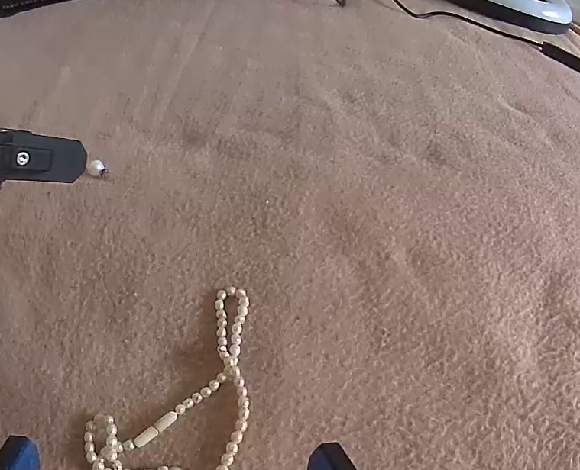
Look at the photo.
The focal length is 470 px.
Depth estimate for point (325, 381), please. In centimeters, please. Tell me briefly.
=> Point (325, 381) appears at a camera distance of 17.4 centimeters.
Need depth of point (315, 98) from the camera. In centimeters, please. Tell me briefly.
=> The z-distance from the camera to point (315, 98) is 29.0 centimeters.
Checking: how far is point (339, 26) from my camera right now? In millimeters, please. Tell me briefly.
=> Relative to the camera, point (339, 26) sits at a depth of 369 millimeters.
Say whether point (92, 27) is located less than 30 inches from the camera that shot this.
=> yep
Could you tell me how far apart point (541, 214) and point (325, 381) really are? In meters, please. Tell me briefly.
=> The segment joining point (541, 214) and point (325, 381) has a length of 0.166 meters.
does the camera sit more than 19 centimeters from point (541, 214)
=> yep
